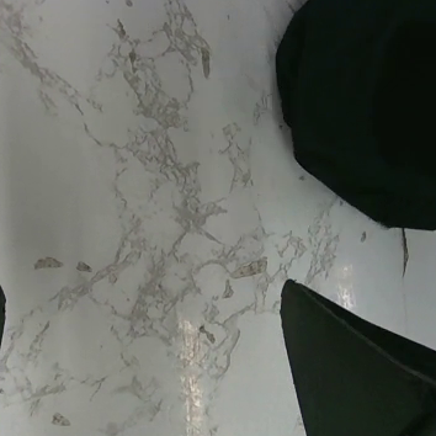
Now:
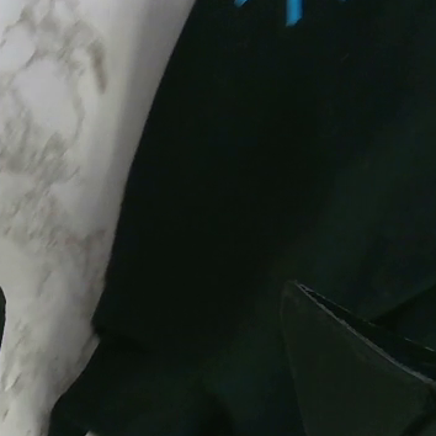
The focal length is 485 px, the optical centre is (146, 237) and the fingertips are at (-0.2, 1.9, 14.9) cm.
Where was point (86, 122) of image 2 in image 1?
[194, 94]
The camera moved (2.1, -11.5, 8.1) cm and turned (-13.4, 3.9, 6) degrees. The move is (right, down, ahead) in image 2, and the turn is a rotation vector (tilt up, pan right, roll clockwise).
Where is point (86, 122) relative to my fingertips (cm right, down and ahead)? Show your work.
In image 1: (194, 94)
Lens distortion: small
Without the rotation = (194, 94) rotated by (13.4, -3.9, -6) degrees = (141, -43)
Disparity in y = -43 - 122 = -165 px
Pixels from centre = -43 - 237 = -280 px
Depth = (focal length · move down - pixels from centre · move ahead) / disparity = (485 · (-11.5) - (-280) · 8.1) / (-165) = (-5577.5 - (-2268)) / (-165) = -3309.5 / (-165) = 20.1 cm
Right of the camera = (x - centre x) · depth / focal length = (86 - 146) · 20.1 / 485 = -2.5 cm
Down from the camera = (y - centre y) · depth / focal length = (122 - 237) · 20.1 / 485 = -4.8 cm
Offset = (right, down, depth) - fingertips = (-2.5, -4.8, 20.1) - (-0.2, 1.9, 14.9) = (-2.3, -6.7, 5.2) cm
Would the fingertips close on that exact spot? no
